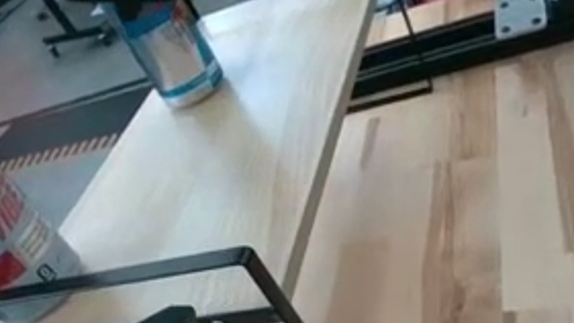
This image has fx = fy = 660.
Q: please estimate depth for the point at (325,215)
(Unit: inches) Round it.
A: The depth is 23 inches.
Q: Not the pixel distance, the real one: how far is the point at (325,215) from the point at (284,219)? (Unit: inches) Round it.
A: Estimated: 9 inches.
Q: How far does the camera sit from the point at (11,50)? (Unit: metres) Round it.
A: 5.21 metres or so.
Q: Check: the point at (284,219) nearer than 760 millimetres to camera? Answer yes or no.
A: yes
